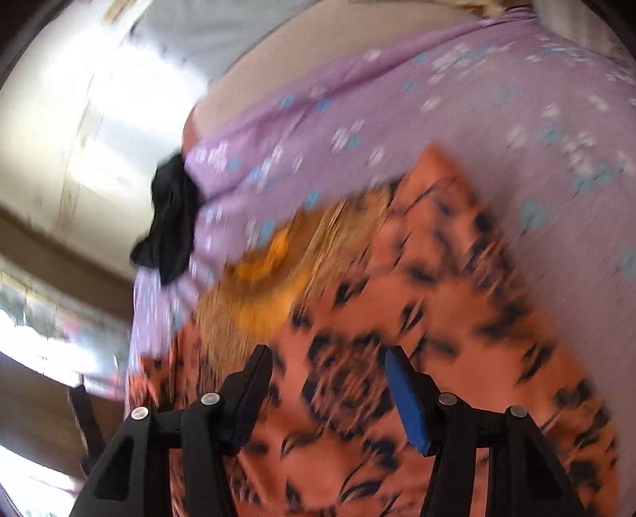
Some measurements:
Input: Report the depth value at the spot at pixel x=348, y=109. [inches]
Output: 12.2 inches.
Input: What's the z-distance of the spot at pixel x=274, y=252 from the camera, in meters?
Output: 0.242 meters.
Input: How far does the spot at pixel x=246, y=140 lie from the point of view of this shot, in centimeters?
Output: 41.2 centimeters.
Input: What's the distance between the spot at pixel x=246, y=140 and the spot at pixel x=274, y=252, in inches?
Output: 11.2 inches.
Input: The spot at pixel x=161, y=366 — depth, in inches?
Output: 11.8 inches.
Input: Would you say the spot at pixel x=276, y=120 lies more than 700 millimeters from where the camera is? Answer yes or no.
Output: No.
